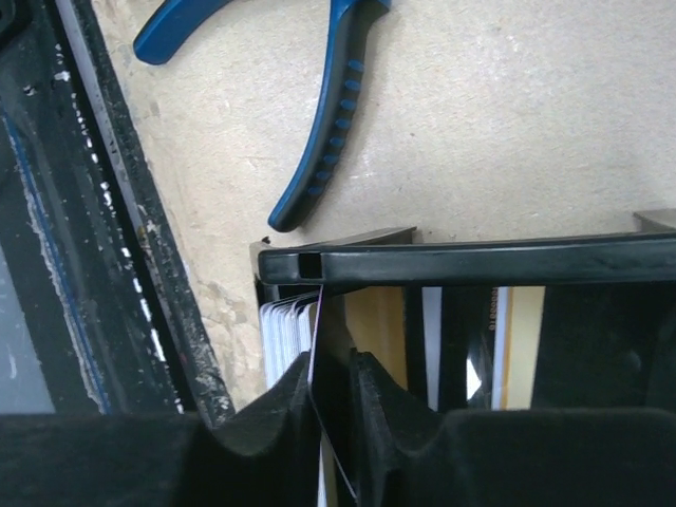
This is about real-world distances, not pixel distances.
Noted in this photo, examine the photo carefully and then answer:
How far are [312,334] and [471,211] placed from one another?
89 millimetres

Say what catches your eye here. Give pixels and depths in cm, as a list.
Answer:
- black tray (521, 259): 9.6 cm

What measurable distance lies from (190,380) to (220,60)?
0.570ft

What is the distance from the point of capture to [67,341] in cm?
29.5

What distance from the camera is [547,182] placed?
0.548ft

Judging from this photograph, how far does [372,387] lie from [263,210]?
0.137 metres

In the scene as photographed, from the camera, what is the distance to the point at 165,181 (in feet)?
0.825

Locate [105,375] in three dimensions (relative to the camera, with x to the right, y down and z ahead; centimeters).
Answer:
(-14.5, 7.6, 28.5)

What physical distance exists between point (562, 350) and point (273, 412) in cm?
11.8

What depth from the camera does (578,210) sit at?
16.3 cm

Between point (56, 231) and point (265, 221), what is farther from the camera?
point (56, 231)

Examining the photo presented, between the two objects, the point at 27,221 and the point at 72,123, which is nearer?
the point at 72,123

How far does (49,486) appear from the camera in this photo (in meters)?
0.031

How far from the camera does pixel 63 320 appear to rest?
29.4 centimetres

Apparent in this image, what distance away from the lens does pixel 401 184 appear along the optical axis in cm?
19.2

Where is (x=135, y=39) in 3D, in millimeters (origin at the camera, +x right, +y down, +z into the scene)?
(-103, -109, 233)

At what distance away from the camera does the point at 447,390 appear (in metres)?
0.168
